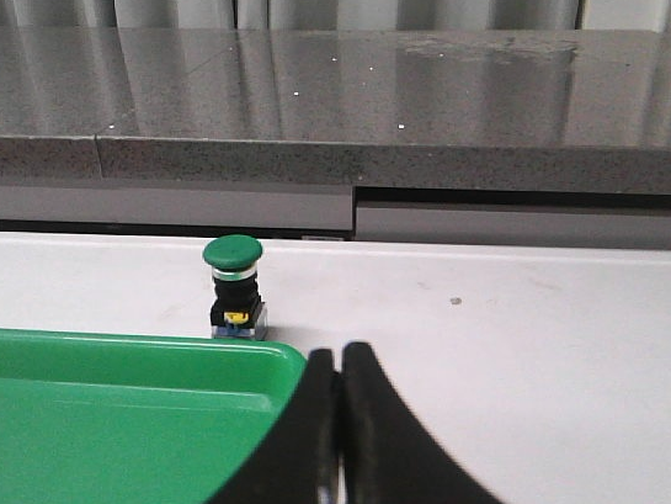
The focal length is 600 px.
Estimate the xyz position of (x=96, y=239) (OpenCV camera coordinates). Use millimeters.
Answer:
(-224, -12, 570)

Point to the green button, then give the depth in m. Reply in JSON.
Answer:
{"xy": [235, 287], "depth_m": 0.389}

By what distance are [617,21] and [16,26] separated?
1.019 m

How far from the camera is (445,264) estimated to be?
522 mm

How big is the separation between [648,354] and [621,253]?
14.2 cm

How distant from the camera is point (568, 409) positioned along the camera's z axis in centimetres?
37.2

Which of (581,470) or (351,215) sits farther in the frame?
(351,215)

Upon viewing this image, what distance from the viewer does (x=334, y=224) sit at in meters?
0.564

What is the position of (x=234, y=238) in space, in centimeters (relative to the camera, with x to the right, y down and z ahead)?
(-6.8, -0.9, 40.7)

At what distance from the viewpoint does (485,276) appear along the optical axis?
506mm

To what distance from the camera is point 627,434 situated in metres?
0.355

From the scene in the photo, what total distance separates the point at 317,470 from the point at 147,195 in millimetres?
521

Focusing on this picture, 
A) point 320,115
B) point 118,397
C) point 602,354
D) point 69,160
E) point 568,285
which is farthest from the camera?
point 320,115

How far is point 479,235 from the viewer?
1.824 feet

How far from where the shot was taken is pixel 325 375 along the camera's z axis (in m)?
0.100

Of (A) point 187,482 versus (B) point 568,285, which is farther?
(B) point 568,285

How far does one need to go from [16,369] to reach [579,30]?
0.943 metres

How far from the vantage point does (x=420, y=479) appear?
0.234ft
